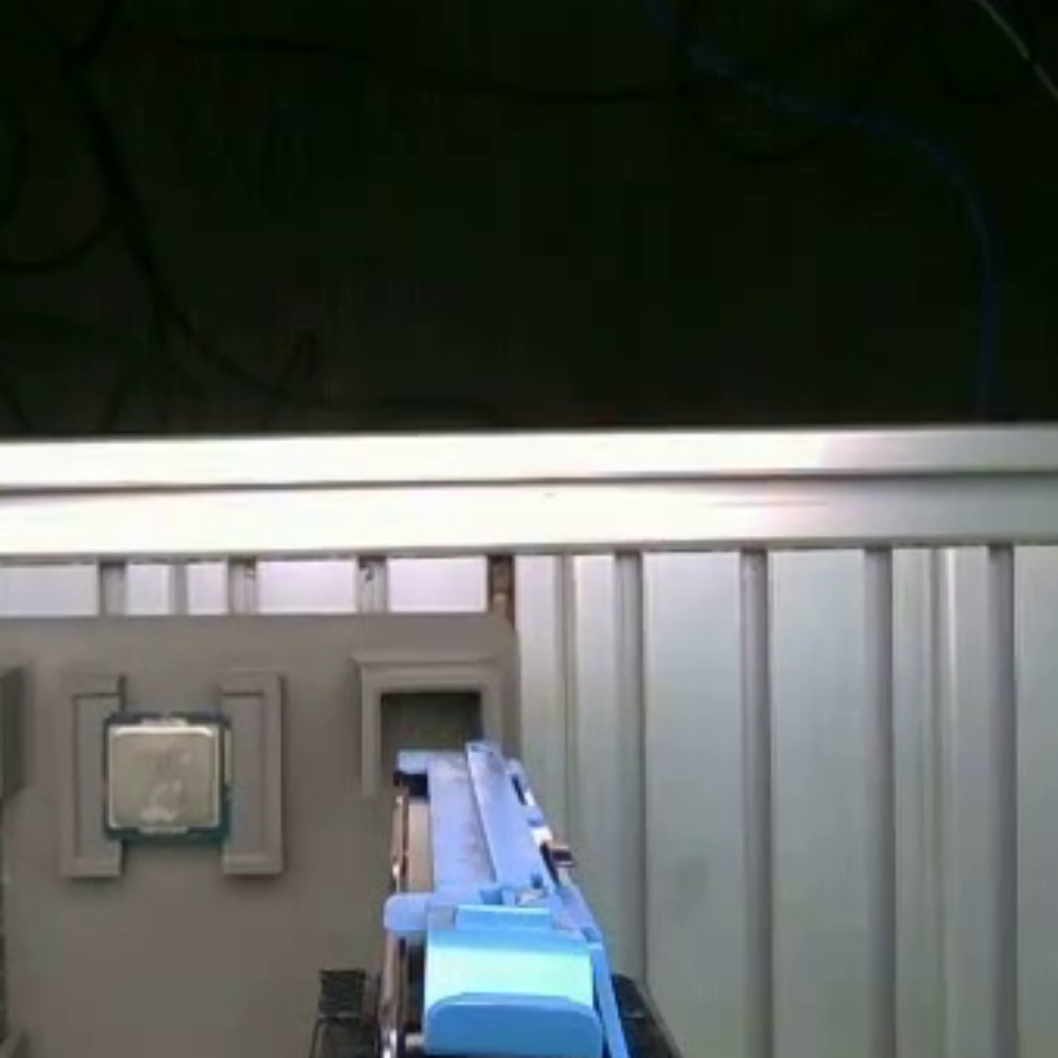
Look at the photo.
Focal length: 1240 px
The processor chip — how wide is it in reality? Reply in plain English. From the image, the width of the processor chip is estimated at 3.4 cm.
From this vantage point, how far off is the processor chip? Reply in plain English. In this image, the depth of the processor chip is roughly 35.8 cm.
